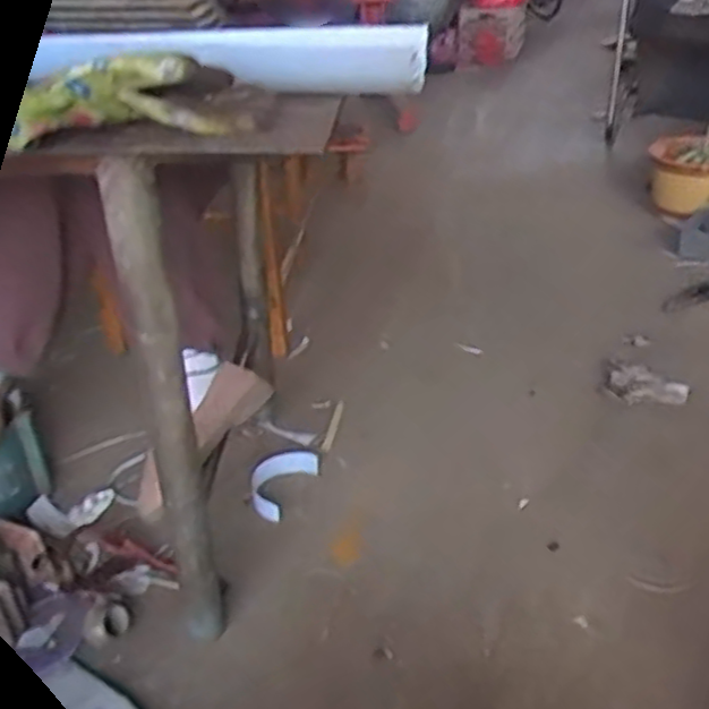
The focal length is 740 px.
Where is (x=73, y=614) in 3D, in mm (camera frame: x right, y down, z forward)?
(-364, 337, 961)

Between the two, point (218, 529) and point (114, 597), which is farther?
point (218, 529)

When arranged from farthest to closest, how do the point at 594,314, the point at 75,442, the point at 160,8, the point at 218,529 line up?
the point at 594,314 → the point at 75,442 → the point at 218,529 → the point at 160,8

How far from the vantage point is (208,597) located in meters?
0.905

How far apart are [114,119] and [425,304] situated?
4.309ft

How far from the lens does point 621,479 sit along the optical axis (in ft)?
3.808

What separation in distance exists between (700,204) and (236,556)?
1471 millimetres

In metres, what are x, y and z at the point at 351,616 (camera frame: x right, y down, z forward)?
(-0.004, 0.339, 0.959)

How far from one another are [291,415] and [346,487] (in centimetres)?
19.9

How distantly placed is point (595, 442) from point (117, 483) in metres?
0.798

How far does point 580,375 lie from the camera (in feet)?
6.202

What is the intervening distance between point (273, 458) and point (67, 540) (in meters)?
0.332

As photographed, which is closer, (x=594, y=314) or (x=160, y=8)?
(x=160, y=8)

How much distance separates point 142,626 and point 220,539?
195 millimetres

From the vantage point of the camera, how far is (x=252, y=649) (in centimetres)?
92.4

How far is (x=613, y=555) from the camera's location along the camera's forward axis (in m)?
1.022

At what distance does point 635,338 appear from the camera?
149.7cm

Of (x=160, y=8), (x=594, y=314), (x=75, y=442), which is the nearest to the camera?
(x=160, y=8)

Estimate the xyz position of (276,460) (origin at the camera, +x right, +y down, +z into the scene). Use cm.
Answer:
(-12.7, 17.4, 121.8)

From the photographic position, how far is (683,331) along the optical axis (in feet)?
4.964

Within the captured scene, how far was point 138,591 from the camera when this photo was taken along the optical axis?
1.026 meters

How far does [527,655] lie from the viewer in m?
0.895

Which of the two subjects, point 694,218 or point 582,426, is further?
point 694,218
